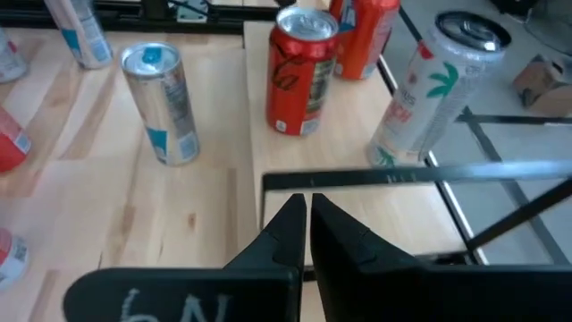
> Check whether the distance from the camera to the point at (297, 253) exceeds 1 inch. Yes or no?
Yes
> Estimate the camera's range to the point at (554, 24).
About 100.0 inches
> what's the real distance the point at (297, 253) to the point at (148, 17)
About 22.1 inches
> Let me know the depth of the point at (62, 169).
About 13.0 inches
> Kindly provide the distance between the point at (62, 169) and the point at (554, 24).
About 143.4 inches
